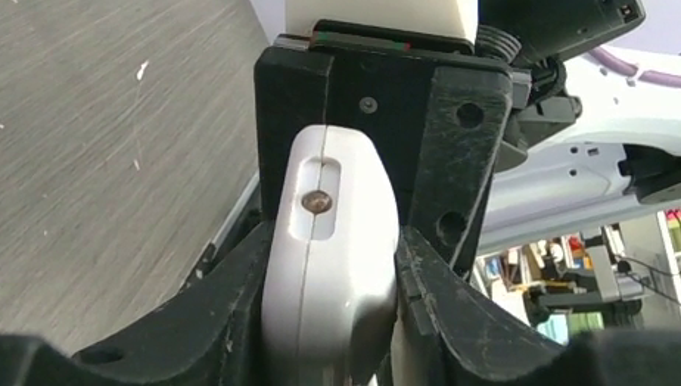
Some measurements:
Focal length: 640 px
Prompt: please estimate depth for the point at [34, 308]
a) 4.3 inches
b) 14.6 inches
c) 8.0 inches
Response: b) 14.6 inches

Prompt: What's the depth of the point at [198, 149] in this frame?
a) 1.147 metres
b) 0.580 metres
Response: b) 0.580 metres

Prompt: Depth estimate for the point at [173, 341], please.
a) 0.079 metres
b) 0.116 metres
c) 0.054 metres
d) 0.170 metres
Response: a) 0.079 metres

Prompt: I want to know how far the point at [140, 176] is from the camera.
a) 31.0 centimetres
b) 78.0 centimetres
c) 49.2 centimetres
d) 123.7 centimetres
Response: c) 49.2 centimetres

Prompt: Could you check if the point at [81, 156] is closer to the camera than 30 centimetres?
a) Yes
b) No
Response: b) No

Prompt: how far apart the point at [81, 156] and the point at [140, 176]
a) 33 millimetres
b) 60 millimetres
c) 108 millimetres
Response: b) 60 millimetres

